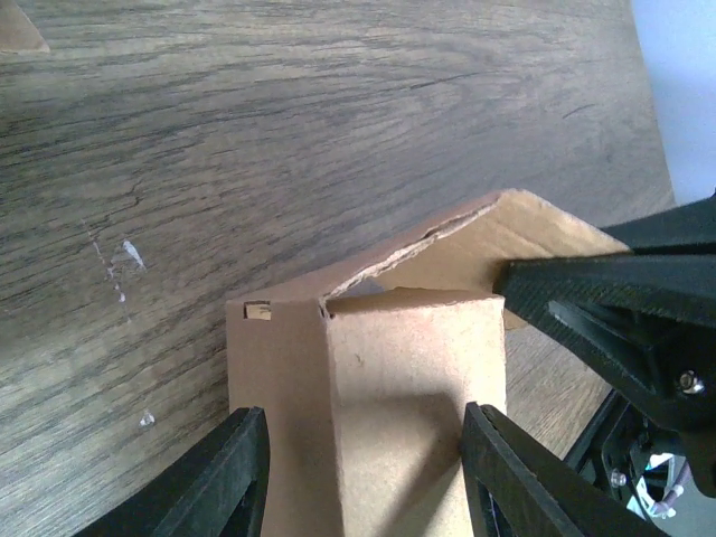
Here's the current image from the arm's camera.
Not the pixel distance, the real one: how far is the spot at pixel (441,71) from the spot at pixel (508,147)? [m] My estimate is 0.081 m.
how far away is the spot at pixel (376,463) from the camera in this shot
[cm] Approximately 8.3 cm.
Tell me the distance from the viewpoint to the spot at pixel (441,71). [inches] I'd estimate 11.4 in.
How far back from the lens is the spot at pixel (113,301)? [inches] I'd estimate 6.4 in.
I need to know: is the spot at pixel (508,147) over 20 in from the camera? no
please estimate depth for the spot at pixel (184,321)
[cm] It's roughly 17.7 cm from the lens.
